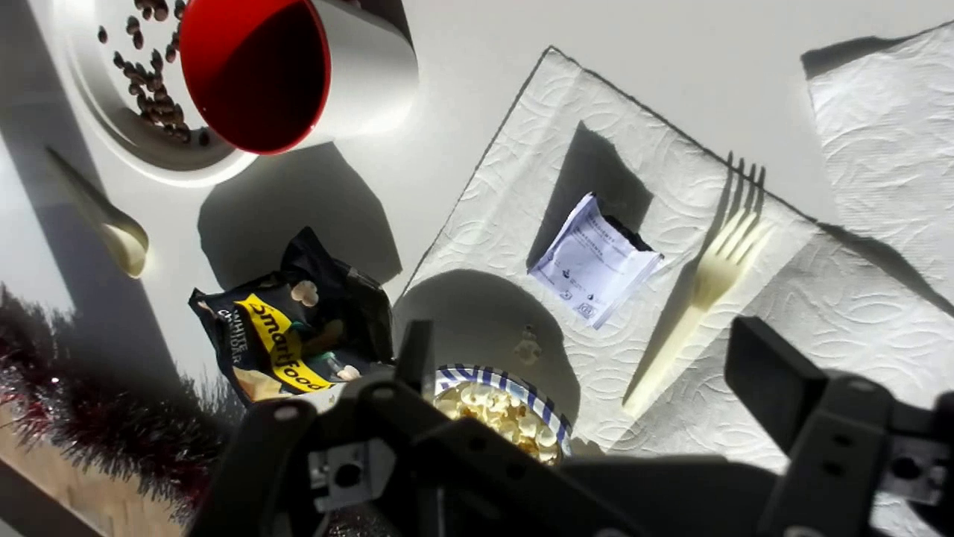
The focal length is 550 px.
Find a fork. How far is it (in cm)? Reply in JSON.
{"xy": [708, 294], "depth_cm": 34.0}
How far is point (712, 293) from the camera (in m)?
0.339
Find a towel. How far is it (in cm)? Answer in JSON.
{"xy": [515, 179], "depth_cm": 36.5}
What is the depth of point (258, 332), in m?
0.406
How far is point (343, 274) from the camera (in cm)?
38.1
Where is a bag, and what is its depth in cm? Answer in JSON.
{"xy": [297, 335], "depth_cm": 40.0}
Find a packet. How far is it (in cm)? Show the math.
Position in the image: (596, 261)
Edge pixels: (558, 232), (630, 295)
Size in pixels = √((630 − 558)² + (295 − 232)²) = 96 px
Real size ≈ 6.0 cm
Distance from the camera = focal length × real size ÷ size in pixels = 550 × 6.0 ÷ 96 = 34.4 cm
